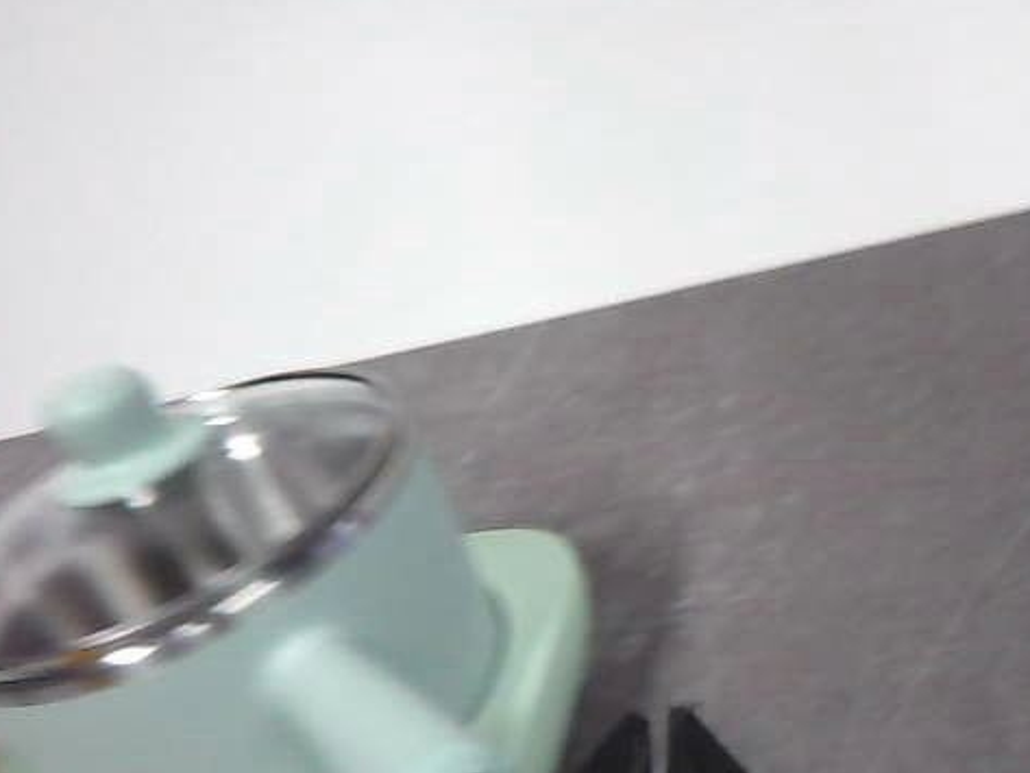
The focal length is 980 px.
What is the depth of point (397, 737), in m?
0.230
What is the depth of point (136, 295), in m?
0.821
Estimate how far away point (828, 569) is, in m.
0.422
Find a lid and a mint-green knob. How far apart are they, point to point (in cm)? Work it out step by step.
Lid: at (184, 510), depth ≈ 29.8 cm
Mint-green knob: at (105, 423), depth ≈ 28.7 cm
Gap across the image ≈ 3.1 cm
Depth gap = 29.8 - 28.7 = 1.1 cm
Total distance = √(gap across the image² + depth gap²) = √(3.1² + 1.1²) = 3.3 cm
